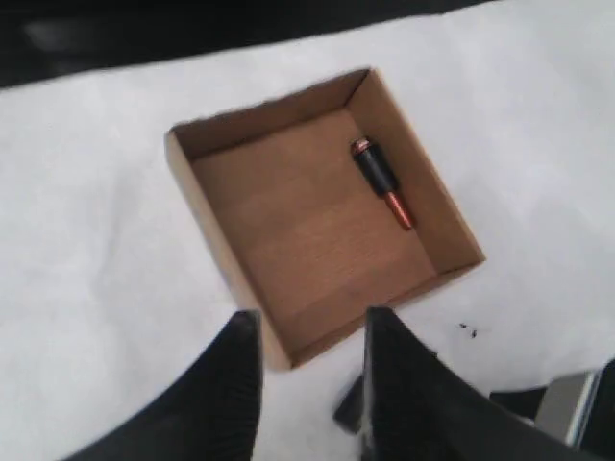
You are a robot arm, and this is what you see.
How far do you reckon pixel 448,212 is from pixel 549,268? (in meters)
From pixel 448,212 to pixel 549,268 it is 0.120m.
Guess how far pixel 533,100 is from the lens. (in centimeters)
Pixel 533,100 appears at a camera distance of 41.1cm.
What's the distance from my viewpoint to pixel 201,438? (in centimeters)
Pixel 201,438 has a depth from the camera of 6.6cm.
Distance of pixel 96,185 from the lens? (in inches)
From the viewpoint of this photo, pixel 96,185 is 11.7in away.
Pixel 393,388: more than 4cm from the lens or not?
Yep.
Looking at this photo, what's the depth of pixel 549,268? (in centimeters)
The z-distance from the camera to pixel 549,268 is 36.6cm.
